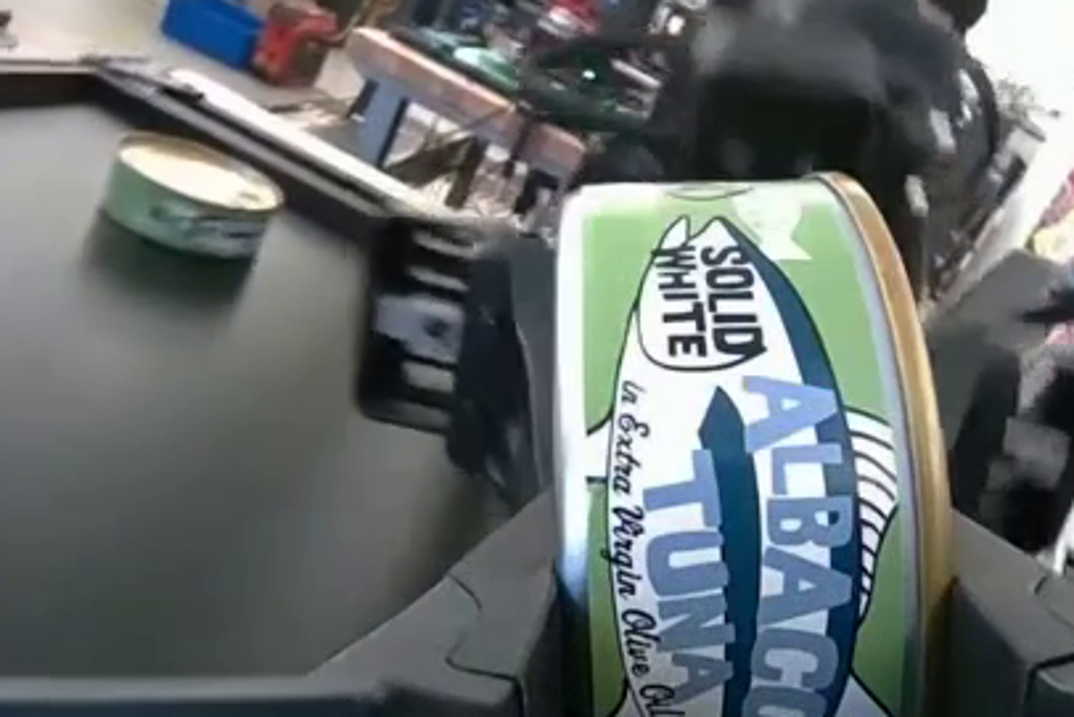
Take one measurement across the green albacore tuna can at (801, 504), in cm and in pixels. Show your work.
Physical size ≈ 3.5 cm
Opposite edges: (560, 510), (946, 501)
Size in pixels = √((946 − 560)² + (510 − 501)²) = 386 px
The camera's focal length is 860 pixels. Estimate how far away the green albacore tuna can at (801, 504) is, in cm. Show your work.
Distance = focal length × physical size / size in pixels = 860 × 3.5 / 386 = 7.8 cm
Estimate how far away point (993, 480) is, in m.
0.218
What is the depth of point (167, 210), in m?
0.443
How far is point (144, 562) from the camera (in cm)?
26.3
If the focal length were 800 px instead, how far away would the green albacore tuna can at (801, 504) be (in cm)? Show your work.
Distance = focal length × physical size / size in pixels = 800 × 3.5 / 386 = 7.3 cm
